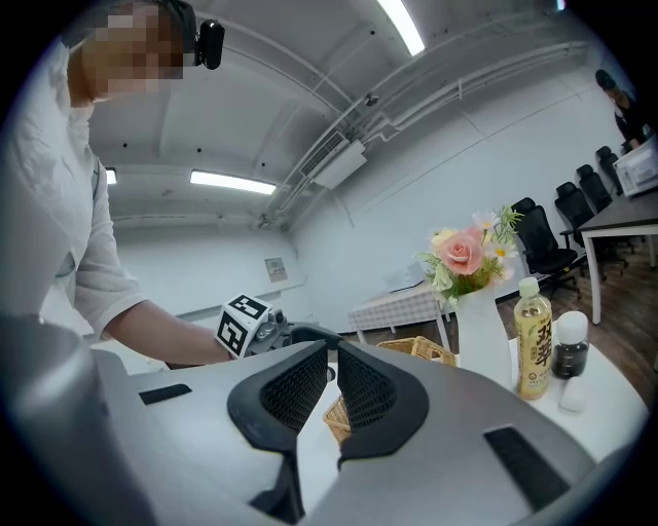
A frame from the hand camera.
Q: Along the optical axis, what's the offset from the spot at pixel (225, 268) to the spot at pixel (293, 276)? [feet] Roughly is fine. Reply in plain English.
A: The difference in camera distance, the spot at pixel (293, 276) minus the spot at pixel (225, 268), is 3 feet.
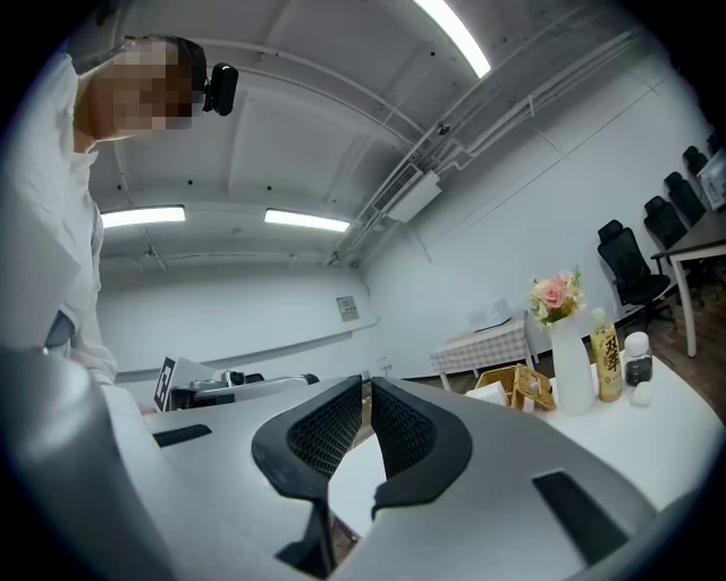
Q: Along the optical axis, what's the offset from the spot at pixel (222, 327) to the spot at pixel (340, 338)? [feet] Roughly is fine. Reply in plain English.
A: The difference in camera distance, the spot at pixel (340, 338) minus the spot at pixel (222, 327), is 4 feet.
